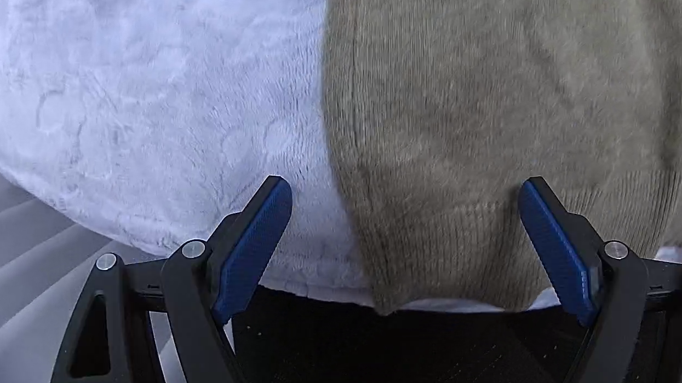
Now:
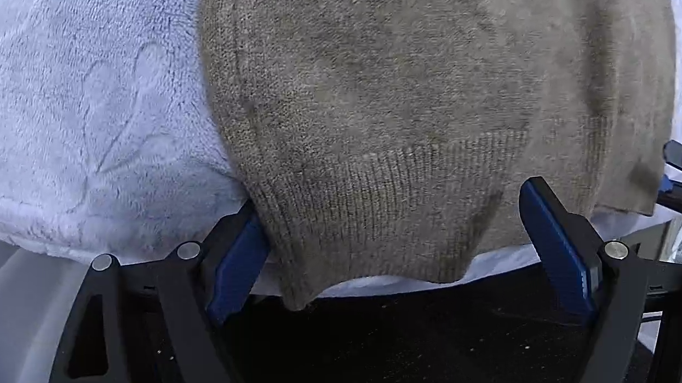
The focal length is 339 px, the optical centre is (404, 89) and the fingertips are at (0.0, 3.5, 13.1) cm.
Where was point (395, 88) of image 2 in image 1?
[485, 155]
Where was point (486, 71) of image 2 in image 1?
[564, 140]
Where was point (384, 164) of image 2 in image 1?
[471, 216]
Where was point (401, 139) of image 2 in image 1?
[487, 196]
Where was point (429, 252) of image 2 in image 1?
[503, 284]
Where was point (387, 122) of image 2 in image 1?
[476, 182]
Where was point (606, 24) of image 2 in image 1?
out of view
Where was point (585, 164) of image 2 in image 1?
[653, 215]
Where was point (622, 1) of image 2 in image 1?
out of view
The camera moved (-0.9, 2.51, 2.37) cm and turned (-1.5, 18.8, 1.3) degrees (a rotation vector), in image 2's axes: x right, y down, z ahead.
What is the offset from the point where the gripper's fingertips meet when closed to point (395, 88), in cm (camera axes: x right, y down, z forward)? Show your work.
Match in image 1: (485, 155)
Lens distortion: small
Corrected for the turn = (485, 155) rotated by (1.5, -18.8, -1.3) degrees = (373, 144)
Parallax in y = 144 − 88 = 56 px
Pixels from centre = 144 − 89 = 55 px
Depth = (focal length × move down − pixels from centre × move ahead) ÷ parallax = (339 × 2.51 − 55 × 2.37) ÷ 56 = (850.89 − 130.35) ÷ 56 = 720.54 ÷ 56 = 12.9 cm
Right of the camera = (x − centre x) × depth ÷ focal length = (395 − 404) × 12.9 ÷ 339 = -0.3 cm
Down from the camera = (y − centre y) × depth ÷ focal length = (88 − 89) × 12.9 ÷ 339 = 0.0 cm
Offset = (right, down, depth) − fingertips = (-0.3, 0.0, 12.9) − (0.0, 3.5, 13.1) = (-0.3, -3.5, -0.2) cm
Between the fingers? no
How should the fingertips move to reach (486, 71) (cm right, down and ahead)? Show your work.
Match in image 1: (564, 140)
Lens distortion: large, but it mostly cancels out here
Corrected for the turn = (564, 140) rotated by (1.5, -18.8, -1.3) degrees = (443, 125)
Parallax in y = 125 − 71 = 54 px
Pixels from centre = 125 − 89 = 36 px
Depth = (focal length × move down − pixels from centre × move ahead) ÷ parallax = (339 × 2.51 − 36 × 2.37) ÷ 54 = (850.89 − 85.32) ÷ 54 = 765.57 ÷ 54 = 14.2 cm
Right of the camera = (x − centre x) × depth ÷ focal length = (486 − 404) × 14.2 ÷ 339 = 3.4 cm
Down from the camera = (y − centre y) × depth ÷ focal length = (71 − 89) × 14.2 ÷ 339 = -0.8 cm
Offset = (right, down, depth) − fingertips = (3.4, -0.8, 14.2) − (0.0, 3.5, 13.1) = (3.4, -4.3, 1.1) cm
Between the fingers? no
